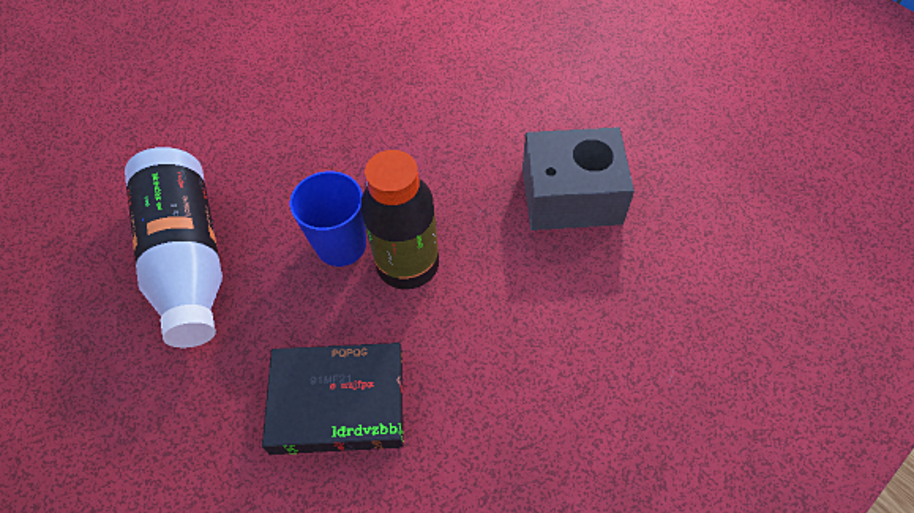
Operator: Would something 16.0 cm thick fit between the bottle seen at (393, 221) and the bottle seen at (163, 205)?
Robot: No
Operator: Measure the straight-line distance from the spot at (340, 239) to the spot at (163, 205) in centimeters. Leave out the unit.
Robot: 11.4
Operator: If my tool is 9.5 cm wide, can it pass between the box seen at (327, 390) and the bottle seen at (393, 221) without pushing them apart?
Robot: No
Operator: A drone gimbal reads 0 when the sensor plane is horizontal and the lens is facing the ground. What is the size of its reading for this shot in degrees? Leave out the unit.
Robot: 32
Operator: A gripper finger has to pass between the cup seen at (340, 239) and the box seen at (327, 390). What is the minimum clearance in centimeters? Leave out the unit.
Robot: 6.6
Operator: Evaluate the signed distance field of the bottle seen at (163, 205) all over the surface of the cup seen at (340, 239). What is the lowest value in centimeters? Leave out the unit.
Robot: 5.7
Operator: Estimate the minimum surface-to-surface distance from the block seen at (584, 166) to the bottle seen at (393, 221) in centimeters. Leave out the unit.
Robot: 6.9
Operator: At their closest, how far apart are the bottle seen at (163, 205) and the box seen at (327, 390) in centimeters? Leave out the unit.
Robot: 3.7
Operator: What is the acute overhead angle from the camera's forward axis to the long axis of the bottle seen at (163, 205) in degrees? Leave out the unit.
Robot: 15
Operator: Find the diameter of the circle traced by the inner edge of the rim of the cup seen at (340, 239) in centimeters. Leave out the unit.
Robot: 4.3
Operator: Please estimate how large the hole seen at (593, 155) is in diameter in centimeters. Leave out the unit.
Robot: 2.9
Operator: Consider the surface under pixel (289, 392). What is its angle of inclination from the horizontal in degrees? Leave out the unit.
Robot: 0
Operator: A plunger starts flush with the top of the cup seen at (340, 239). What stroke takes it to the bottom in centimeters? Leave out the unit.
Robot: 4.7
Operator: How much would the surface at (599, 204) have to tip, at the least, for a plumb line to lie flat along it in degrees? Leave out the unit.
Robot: 0
